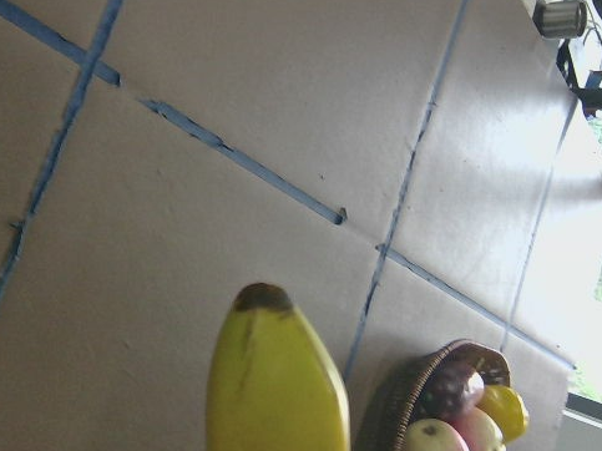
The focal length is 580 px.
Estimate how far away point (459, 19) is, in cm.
67.8
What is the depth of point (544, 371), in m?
1.04
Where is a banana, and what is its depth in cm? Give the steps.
Location: (278, 406)
Endpoints: (207, 391), (344, 391)
Apparent size = 344 - 207 = 137 px
Actual size ~ 3.3 cm
Depth = focal length * actual size / apparent size = 580 * 3.3 / 137 = 14.0 cm
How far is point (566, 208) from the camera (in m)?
1.01
